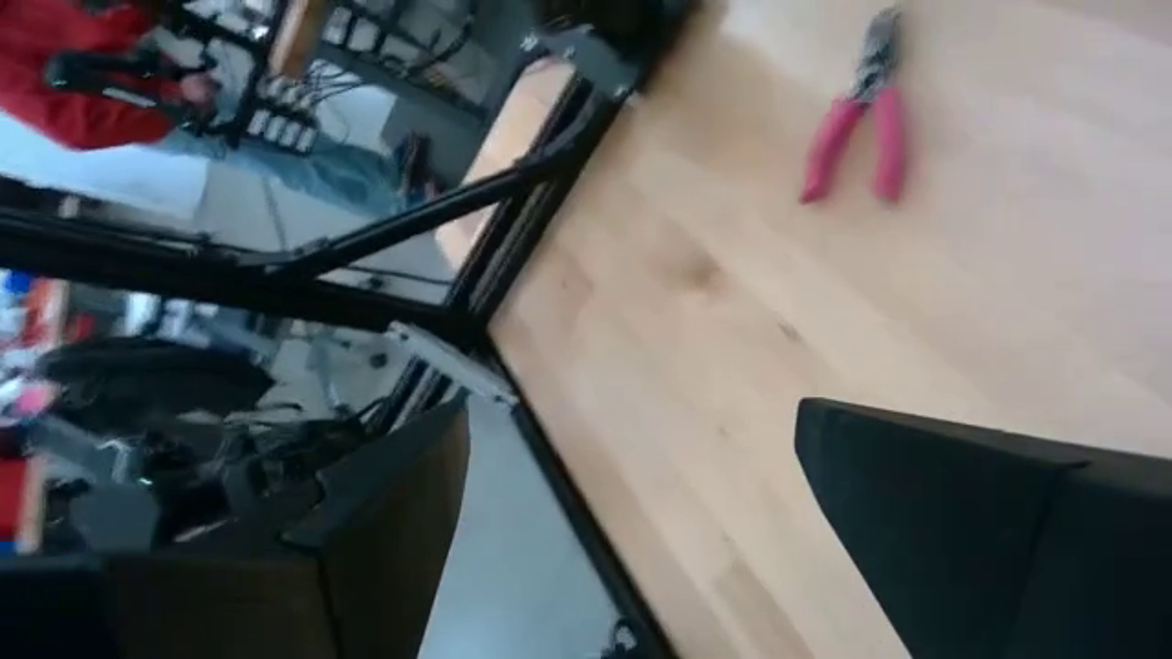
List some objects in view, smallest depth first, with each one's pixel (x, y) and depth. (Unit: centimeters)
1. pink handled pliers: [874, 86]; 39.2 cm
2. black metal frame: [528, 194]; 63.8 cm
3. black office chair: [114, 381]; 204.8 cm

